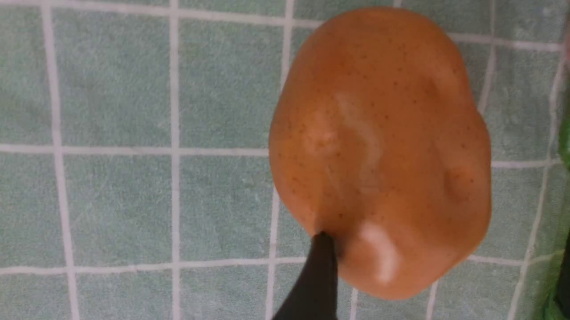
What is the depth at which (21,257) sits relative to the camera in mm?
153

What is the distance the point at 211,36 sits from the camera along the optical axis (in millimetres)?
143

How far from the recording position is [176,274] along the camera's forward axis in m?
0.17

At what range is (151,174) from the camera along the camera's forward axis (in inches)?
6.02

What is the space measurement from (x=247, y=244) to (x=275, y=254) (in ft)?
0.04

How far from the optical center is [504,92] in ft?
0.56

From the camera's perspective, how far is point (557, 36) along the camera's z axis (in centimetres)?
16.9

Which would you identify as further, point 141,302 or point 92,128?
point 141,302

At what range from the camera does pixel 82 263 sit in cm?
15.8

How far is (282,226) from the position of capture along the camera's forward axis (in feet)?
0.56

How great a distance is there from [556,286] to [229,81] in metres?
0.19

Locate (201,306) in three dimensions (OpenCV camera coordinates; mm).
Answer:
(-40, 60, 175)

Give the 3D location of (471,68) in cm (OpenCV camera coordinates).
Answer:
(7.1, -4.0, 16.2)

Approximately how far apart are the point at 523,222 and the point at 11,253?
220 mm

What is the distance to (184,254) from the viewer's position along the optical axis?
0.543 ft

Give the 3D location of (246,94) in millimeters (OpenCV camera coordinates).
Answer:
(-18, -27, 150)

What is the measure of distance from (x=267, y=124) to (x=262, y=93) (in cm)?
1.2

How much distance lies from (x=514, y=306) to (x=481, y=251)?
0.04 meters

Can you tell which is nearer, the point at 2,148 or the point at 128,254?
the point at 2,148

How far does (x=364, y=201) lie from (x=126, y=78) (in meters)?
0.09
